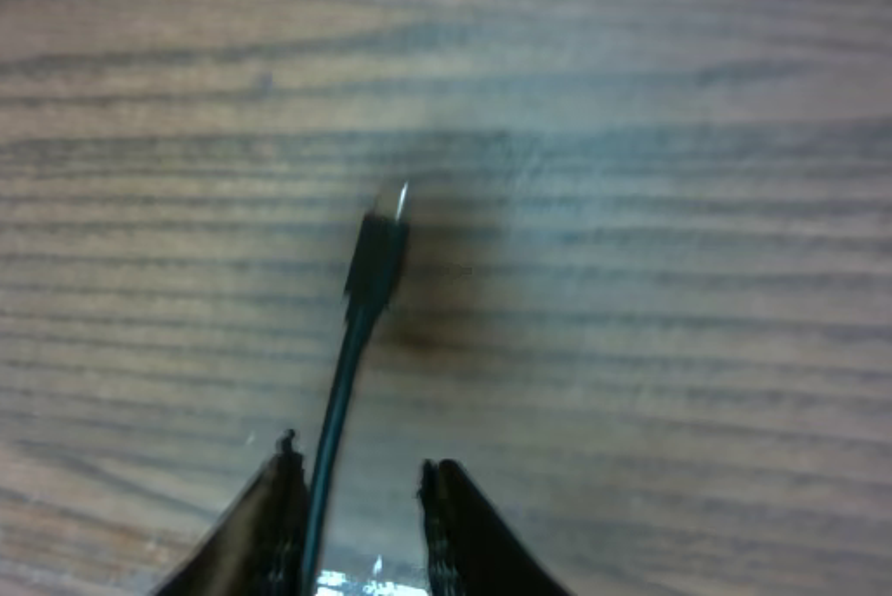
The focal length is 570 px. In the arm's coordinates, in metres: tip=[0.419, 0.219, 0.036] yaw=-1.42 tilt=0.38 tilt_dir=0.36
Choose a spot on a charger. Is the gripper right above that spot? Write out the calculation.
Charger: pixel (349, 353)
Where the gripper would land: (393, 412)
Error right in the picture ≈ -0.010 m
Error up in the picture ≈ 0.015 m
Picture right, in the arm's axes = (cos(yaw), sin(yaw)) = (cos(-1.42), sin(-1.42)) = (0.150, -0.989)
Picture up, in the arm's axes = (-sin(yaw), cos(yaw)) = (0.989, 0.150)
Move = error right × picture right + error up × picture up = -0.010 × (0.150, -0.989) + 0.015 × (0.989, 0.150) = (0.013, 0.012) m
New position = tip + move = (0.419, 0.219) + (0.013, 0.012) = (0.432, 0.231) m
Distance to move = √(0.013² + 0.012²) = 0.018 m
Lined up (within 0.02 m)? 0.018 < 0.02, so yes
